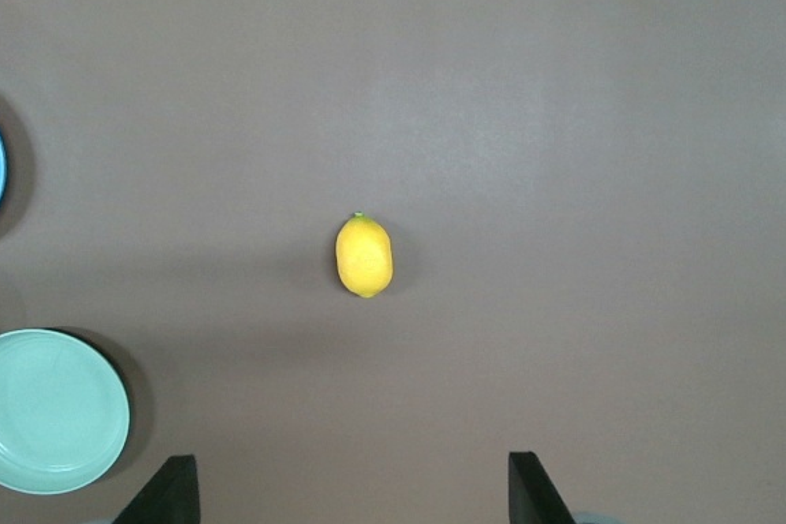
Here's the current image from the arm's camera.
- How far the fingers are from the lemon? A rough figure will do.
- Close to 16 in.
